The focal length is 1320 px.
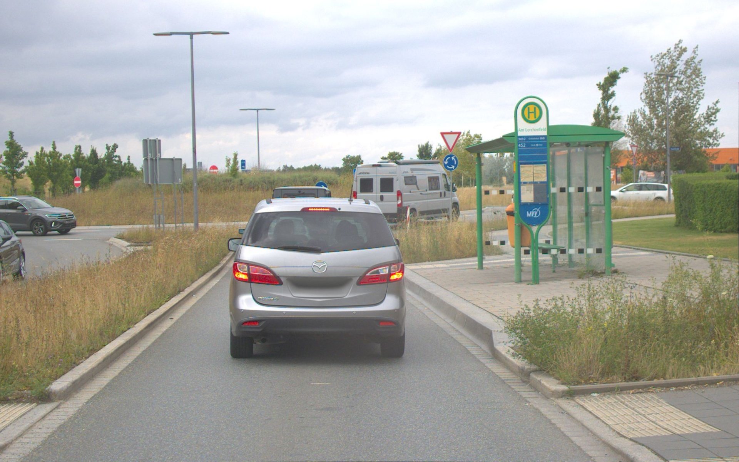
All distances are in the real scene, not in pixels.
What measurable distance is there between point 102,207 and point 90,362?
49.5 meters

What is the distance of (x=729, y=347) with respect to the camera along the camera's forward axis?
37.2 feet

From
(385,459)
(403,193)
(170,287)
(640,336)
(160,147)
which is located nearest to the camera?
(385,459)

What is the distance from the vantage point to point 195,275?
78.0 ft

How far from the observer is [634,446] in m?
8.27

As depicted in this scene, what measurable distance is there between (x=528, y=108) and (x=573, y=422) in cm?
1192

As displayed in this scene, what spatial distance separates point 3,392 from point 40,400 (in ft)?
0.91

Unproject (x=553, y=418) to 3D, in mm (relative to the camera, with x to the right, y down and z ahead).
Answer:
(1327, 1359, 9377)

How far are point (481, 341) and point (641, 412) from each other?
221 inches

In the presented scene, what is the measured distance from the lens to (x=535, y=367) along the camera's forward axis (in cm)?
1173

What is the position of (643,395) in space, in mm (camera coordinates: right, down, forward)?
(2107, 1282, 10050)

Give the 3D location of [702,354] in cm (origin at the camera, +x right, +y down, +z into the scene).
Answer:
(274, 104, 1078)

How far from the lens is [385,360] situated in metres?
12.8

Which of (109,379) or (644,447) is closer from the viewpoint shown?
(644,447)

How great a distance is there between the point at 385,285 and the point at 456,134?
34.1m

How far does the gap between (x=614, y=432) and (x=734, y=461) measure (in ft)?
4.36

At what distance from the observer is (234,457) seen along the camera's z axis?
8.10 metres

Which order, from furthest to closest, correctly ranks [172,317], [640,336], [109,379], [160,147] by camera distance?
[160,147]
[172,317]
[109,379]
[640,336]

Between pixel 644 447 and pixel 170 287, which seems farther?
pixel 170 287

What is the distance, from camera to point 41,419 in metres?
9.39

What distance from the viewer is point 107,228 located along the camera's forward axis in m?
55.0

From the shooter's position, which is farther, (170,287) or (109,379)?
(170,287)

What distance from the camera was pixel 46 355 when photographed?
1154cm
